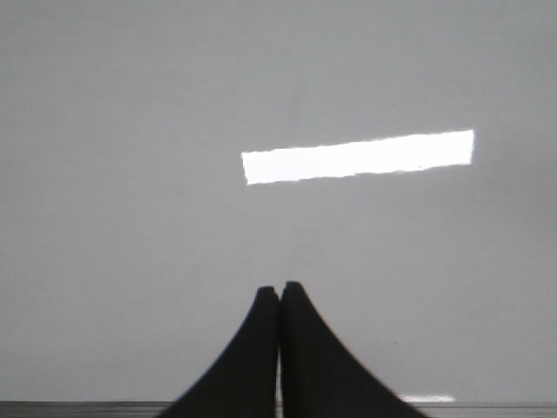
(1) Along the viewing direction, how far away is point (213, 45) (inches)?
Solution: 14.8 in
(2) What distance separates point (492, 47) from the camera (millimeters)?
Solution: 338 mm
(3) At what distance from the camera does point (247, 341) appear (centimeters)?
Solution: 8.5 cm
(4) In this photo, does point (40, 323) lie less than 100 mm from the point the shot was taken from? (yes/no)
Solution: no
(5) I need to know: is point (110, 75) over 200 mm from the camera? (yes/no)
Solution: yes
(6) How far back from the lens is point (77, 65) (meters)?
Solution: 0.391 m
